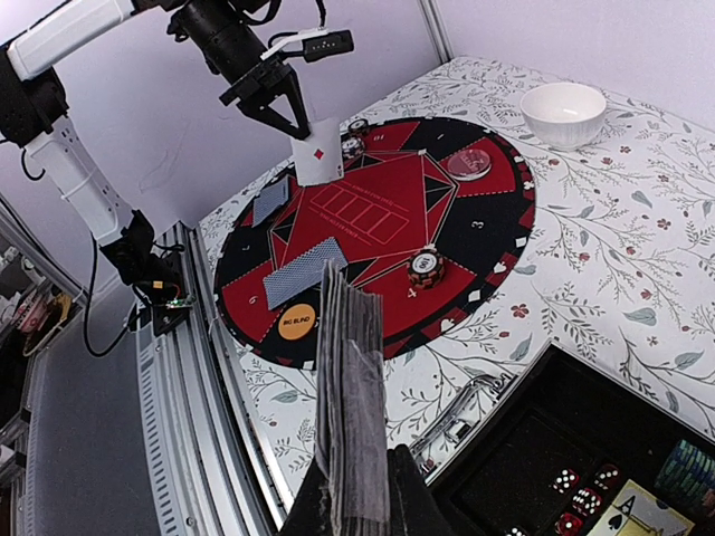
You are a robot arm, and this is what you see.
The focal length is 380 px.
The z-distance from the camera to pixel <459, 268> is 40 centimetres.
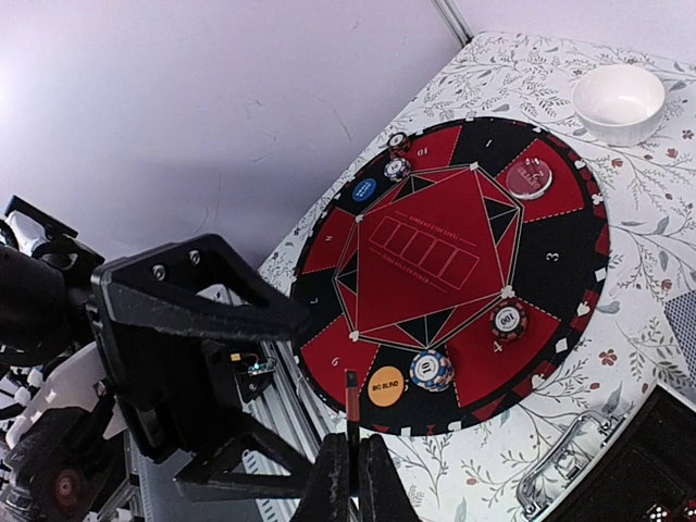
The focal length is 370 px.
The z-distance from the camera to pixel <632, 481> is 20 centimetres.
